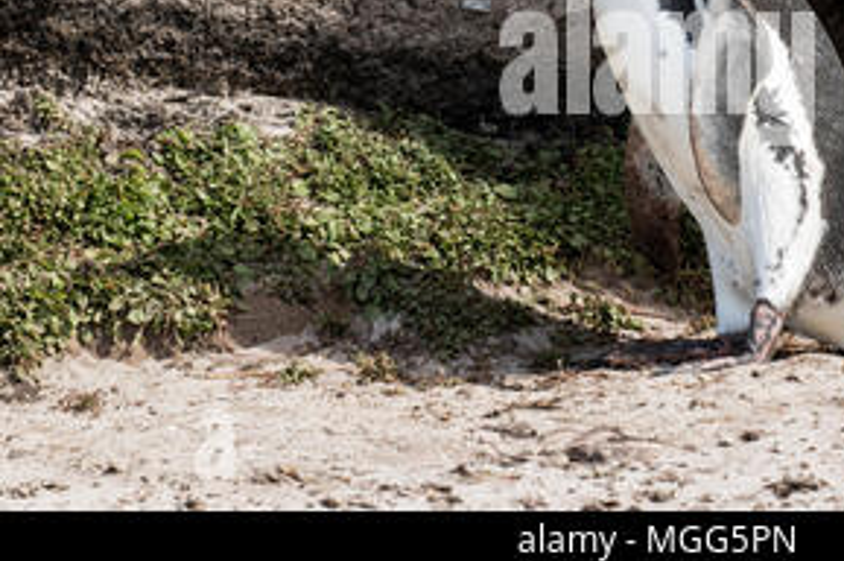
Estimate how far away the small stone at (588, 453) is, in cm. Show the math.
Endpoints: (565, 452), (605, 454)
Physical size ≈ 7.7 cm
Size in pixels = sqrt((605 - 565)^2 + (454 - 452)^2) = 40 px
Focal length ≈ 3590 px
Depth = focal length * physical size / size in pixels = 3590 * 7.7 / 40 = 691.1 cm
